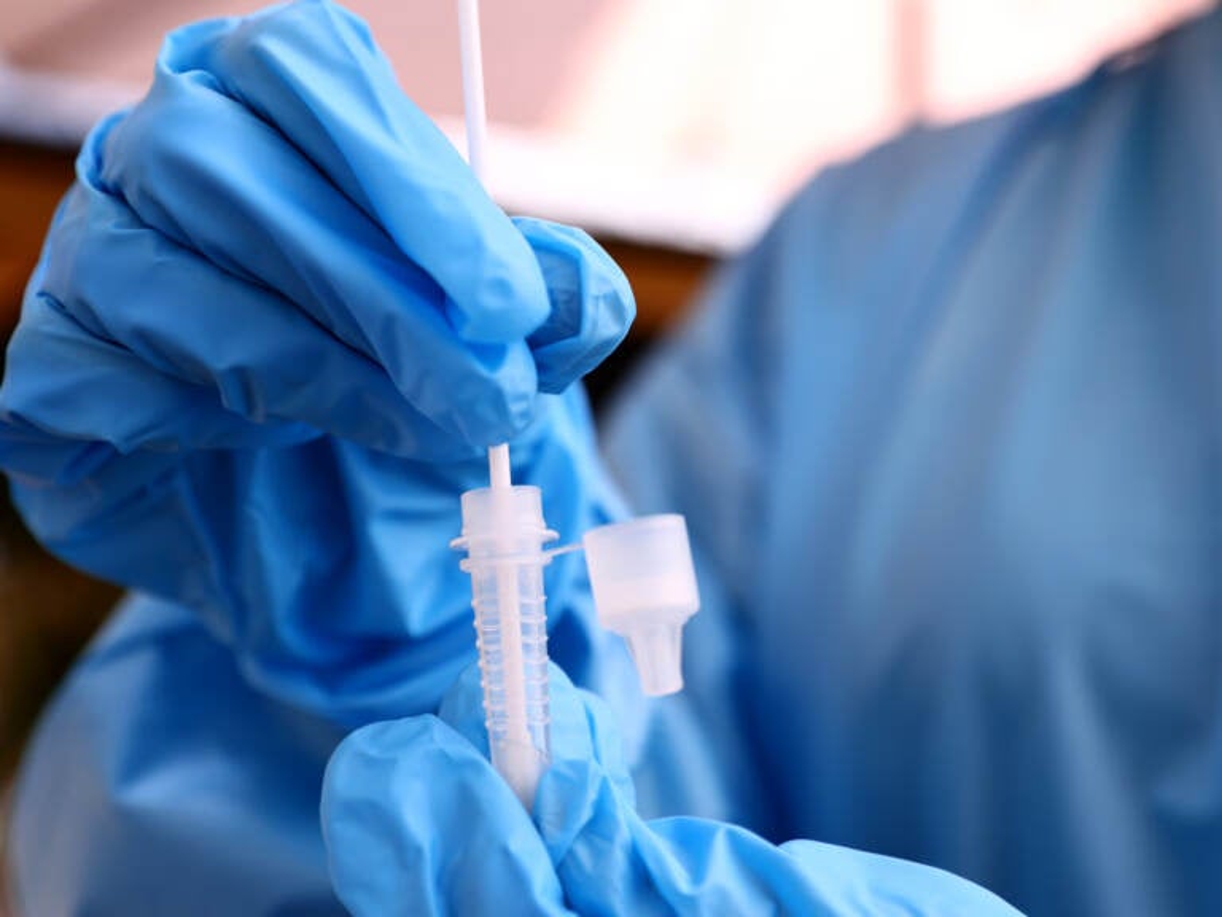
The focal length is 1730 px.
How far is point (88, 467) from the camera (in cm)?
24.8
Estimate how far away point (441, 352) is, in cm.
21.1
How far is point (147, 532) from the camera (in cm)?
26.2
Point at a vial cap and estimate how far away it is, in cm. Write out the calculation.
Pixel: (645, 593)
Edge pixels: (632, 519), (665, 693)
Span in the image = √((665 − 632)² + (693 − 519)²) = 177 px
Physical span ≈ 2.2 cm
Distance from the camera = focal length × physical span ÷ span in the image = 1730 × 2.2 ÷ 177 = 21.5 cm
